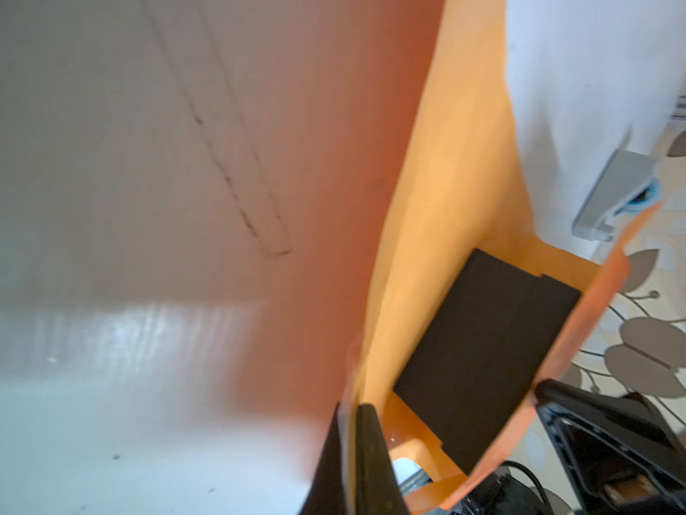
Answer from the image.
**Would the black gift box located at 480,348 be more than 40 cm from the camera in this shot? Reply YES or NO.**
NO

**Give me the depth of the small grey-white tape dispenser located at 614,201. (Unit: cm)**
approx. 36.2 cm

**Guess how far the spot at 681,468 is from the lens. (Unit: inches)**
approx. 6.4 in

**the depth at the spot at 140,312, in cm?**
approx. 9.2 cm

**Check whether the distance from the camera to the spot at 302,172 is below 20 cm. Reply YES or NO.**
YES

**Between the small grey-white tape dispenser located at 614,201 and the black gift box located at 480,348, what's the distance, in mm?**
approx. 337 mm

